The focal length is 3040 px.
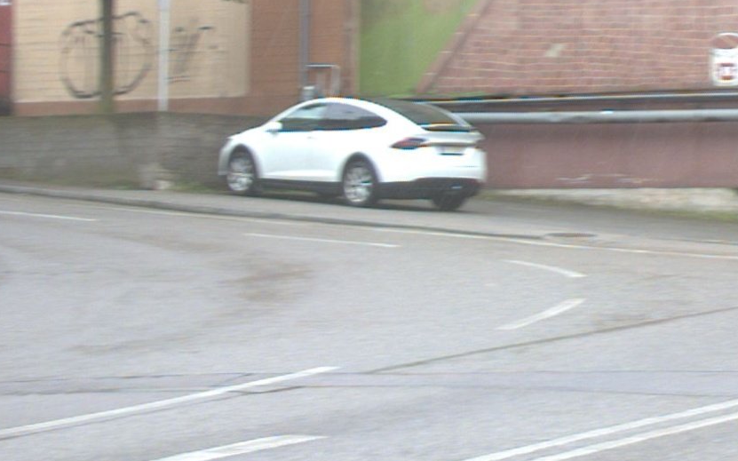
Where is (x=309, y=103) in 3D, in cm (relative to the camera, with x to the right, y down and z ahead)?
(-93, -199, 4815)

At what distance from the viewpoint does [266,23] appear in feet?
189

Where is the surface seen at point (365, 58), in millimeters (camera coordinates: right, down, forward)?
(-70, -3161, 56245)

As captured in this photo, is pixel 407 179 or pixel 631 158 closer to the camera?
pixel 407 179

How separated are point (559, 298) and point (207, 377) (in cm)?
616

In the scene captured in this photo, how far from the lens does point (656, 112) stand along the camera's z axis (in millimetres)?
51840

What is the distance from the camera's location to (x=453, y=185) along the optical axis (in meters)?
46.5

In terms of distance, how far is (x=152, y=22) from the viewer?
59.6 meters

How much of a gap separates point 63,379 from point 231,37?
1602 inches

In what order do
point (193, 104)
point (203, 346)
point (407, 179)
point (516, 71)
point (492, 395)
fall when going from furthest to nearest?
point (516, 71) → point (193, 104) → point (407, 179) → point (203, 346) → point (492, 395)

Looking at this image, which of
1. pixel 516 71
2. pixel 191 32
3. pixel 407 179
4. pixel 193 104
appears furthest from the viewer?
pixel 191 32

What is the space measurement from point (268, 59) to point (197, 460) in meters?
44.5

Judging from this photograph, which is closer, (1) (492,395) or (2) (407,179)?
(1) (492,395)

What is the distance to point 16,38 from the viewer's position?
203 ft

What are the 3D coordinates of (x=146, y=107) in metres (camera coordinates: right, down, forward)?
(-3.70, -2.04, 50.95)

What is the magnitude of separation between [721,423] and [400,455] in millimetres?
1771

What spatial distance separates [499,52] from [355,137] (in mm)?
7857

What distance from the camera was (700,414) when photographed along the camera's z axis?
15.0 metres

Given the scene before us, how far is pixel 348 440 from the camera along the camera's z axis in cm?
1452

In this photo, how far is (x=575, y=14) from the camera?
53363mm

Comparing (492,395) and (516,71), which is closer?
(492,395)

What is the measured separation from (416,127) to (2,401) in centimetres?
2936

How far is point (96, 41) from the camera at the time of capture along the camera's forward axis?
199 feet
